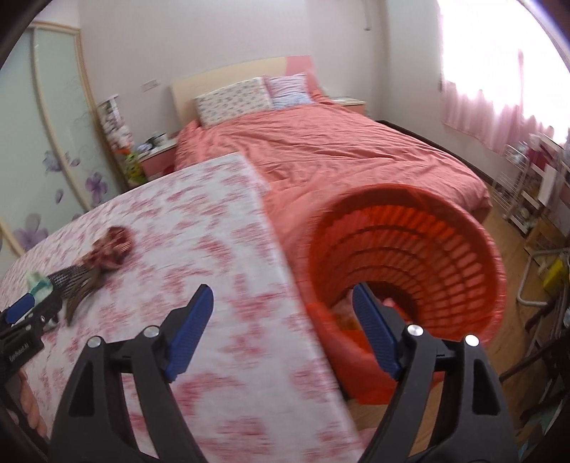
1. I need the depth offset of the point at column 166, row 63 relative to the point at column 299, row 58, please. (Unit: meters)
Just about -0.37 m.
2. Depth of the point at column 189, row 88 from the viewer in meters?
Depth: 1.64 m.
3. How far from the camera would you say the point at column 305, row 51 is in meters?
1.79 m from the camera.
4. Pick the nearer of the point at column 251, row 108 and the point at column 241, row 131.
The point at column 241, row 131 is nearer the lens.
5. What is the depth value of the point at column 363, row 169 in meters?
About 0.83 m from the camera.
